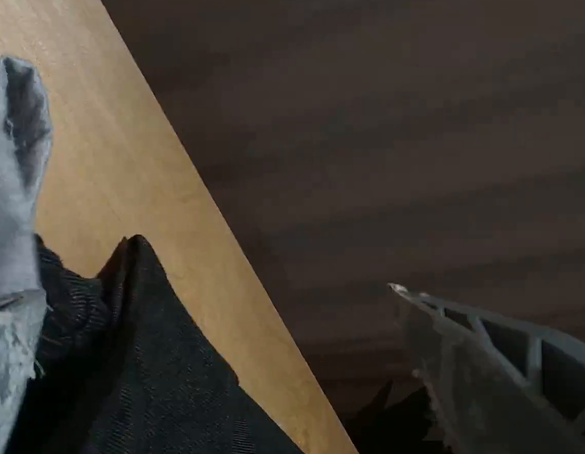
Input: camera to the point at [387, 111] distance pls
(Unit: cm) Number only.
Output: 81.7
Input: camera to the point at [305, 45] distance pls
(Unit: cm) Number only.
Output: 76.2
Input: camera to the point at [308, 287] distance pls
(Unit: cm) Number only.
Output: 113.7
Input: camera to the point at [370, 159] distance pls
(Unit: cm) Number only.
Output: 88.5
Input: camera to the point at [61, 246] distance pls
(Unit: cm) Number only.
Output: 19.1
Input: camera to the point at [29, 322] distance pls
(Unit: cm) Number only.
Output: 9.8
